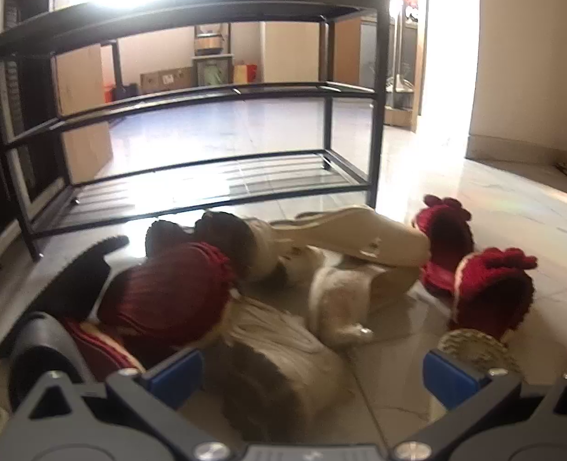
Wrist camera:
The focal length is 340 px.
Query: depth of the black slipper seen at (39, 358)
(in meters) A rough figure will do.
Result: Close to 0.26 meters.
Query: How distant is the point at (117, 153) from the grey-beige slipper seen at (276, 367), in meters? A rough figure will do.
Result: Roughly 1.38 meters in a straight line.
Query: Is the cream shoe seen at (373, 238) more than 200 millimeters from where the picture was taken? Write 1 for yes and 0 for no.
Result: 1
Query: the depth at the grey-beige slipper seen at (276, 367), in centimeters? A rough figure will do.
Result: 24 centimeters or so.
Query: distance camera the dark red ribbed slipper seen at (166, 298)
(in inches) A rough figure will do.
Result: Close to 13 inches.
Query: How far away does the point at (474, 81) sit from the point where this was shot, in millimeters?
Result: The point at (474, 81) sits about 1029 millimeters away.
